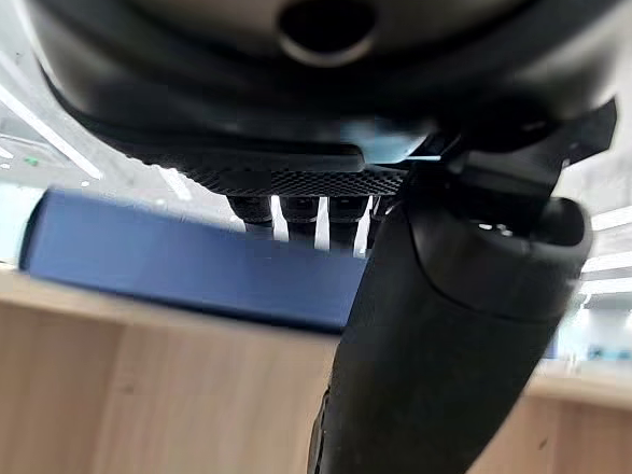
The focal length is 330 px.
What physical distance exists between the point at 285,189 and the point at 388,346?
0.05 metres

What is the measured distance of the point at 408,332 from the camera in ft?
0.19

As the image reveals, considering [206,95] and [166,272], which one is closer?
[206,95]

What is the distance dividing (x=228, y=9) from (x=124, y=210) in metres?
0.10

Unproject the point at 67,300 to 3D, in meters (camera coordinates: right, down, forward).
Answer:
(-0.087, 0.022, 0.115)

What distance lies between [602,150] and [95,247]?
0.14 meters

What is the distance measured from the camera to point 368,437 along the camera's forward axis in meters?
0.07

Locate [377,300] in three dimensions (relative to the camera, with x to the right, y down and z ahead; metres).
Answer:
(0.012, 0.013, 0.065)

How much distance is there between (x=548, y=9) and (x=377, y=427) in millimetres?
74

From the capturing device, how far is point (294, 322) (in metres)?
0.12

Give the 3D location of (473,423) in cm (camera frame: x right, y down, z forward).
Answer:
(3.0, 3.6, 6.1)

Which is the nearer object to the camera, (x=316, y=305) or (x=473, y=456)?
(x=473, y=456)

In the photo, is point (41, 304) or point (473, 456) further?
point (41, 304)

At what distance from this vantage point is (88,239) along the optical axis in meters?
0.12

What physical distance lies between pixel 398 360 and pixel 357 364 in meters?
0.01

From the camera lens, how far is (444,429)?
0.203ft

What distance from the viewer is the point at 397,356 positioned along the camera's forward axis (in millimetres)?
61

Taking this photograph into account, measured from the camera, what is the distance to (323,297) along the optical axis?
0.12 m

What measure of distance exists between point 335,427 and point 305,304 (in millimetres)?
49

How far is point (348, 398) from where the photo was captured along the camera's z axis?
7.1 cm

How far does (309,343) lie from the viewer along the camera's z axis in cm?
12.3
